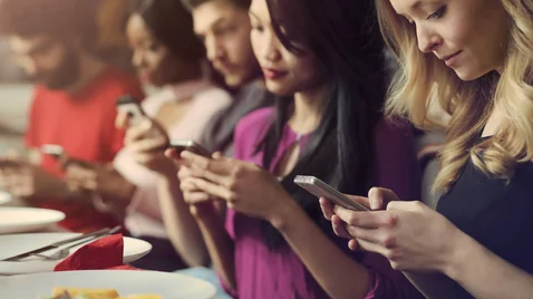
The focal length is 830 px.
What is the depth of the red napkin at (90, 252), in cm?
105.9
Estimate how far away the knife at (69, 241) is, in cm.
123.5
